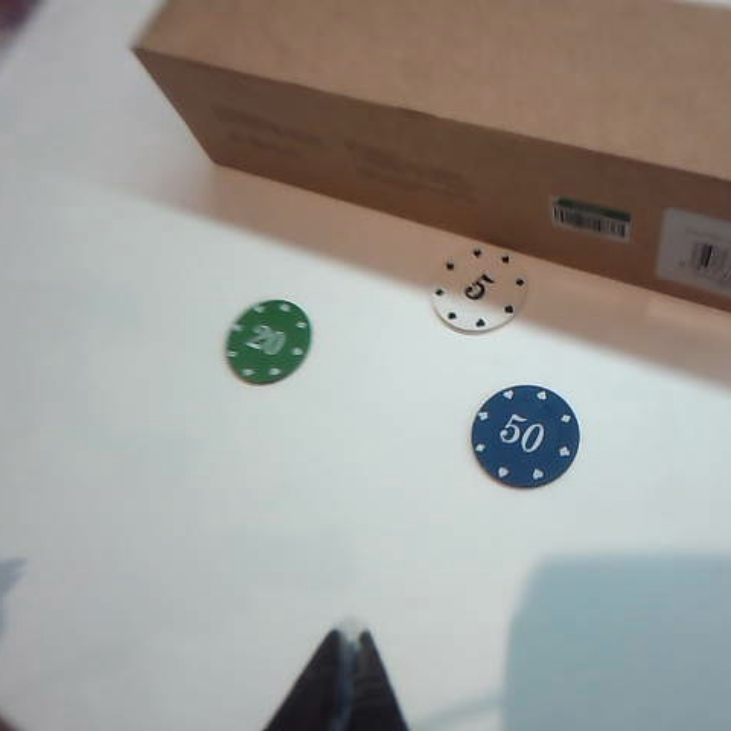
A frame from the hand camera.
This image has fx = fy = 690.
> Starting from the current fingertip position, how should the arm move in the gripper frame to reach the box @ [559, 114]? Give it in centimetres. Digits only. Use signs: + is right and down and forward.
(+5.1, -3.5, +16.3)
